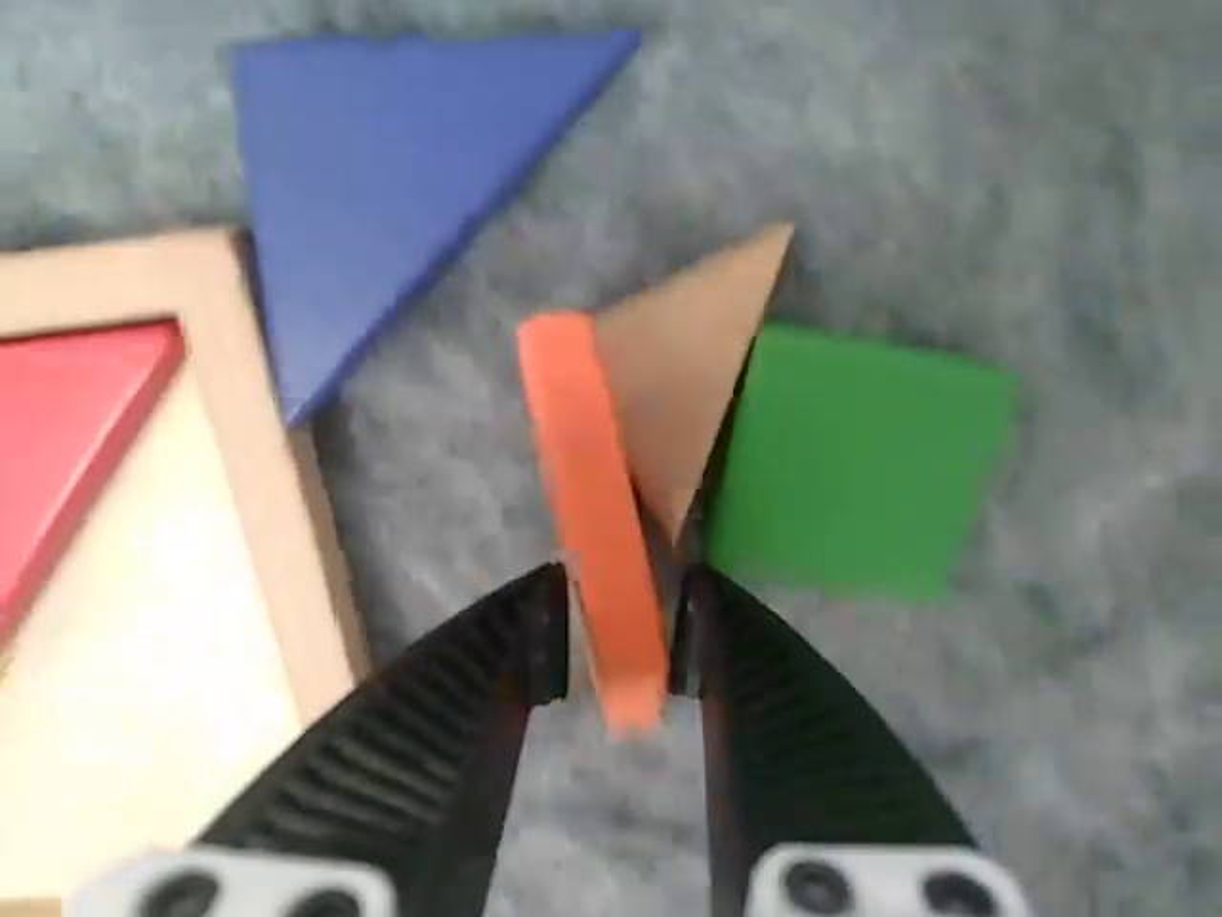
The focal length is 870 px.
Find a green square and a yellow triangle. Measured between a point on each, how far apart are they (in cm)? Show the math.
Green square: pixel (867, 444), depth ≈ 11.5 cm
Yellow triangle: pixel (676, 339), depth ≈ 11.4 cm
Gap in the image plane ≈ 2.9 cm
Depth gap = 11.5 − 11.4 = 0.1 cm
Distance = √(gap in the image plane² + depth gap²) = √(2.9² + 0.1²) = 2.9 cm
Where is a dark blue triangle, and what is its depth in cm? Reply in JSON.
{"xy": [384, 148], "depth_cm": 10.4}
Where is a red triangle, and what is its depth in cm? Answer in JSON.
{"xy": [79, 392], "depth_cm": 11.4}
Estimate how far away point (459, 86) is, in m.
0.10
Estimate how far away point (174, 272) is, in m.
0.11
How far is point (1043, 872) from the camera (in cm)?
14.7
